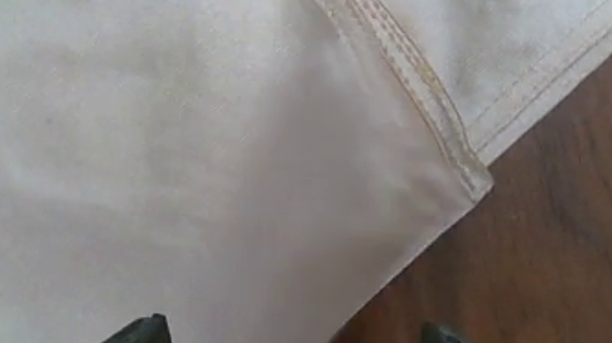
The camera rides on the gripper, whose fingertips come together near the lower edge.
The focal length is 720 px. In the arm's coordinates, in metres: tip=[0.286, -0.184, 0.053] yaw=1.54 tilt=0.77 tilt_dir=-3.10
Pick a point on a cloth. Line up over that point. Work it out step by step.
Cloth: at (102, 50)
Where the gripper would land: (307, 307)
Offset right in the picture ≈ -0.053 m
Offset up in the picture ≈ 0.064 m
Picture right, in the arm's axes = (cos(yaw), sin(yaw)) = (cos(1.54), sin(1.54)) = (0.031, 1.000)
Picture up, in the arm's axes = (-sin(yaw), cos(yaw)) = (-1.000, 0.031)
Move = offset right × picture right + offset up × picture up = -0.053 × (0.031, 1.000) + 0.064 × (-1.000, 0.031) = (-0.066, -0.051) m
New position = tip + move = (0.286, -0.184) + (-0.066, -0.051) = (0.220, -0.235) m
Length of the move = √((-0.066)² + (-0.051)²) = 0.083 m
Already lined up (within 0.02 m)? 0.083 ≥ 0.02, so no
